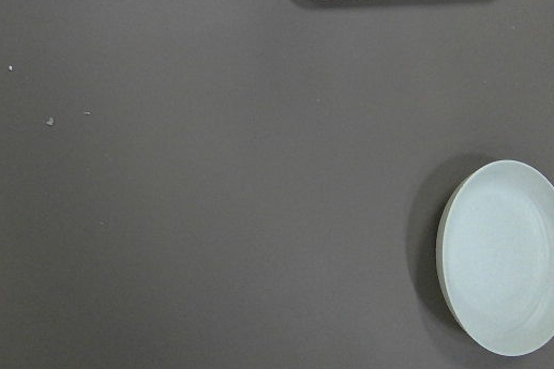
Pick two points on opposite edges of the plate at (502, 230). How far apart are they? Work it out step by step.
Physical size ≈ 19.3 cm
Edge pixels: (500, 162), (500, 353)
Size in pixels = 353 − 162 = 191 px
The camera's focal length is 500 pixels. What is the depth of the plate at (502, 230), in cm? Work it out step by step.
Depth = focal length × physical size / size in pixels = 500 × 19.3 / 191 = 50.5 cm
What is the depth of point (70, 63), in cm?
38.6
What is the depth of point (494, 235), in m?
0.533
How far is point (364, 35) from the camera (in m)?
0.501
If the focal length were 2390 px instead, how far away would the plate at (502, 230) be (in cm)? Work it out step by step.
Depth = focal length × physical size / size in pixels = 2390 × 19.3 / 191 = 241.5 cm
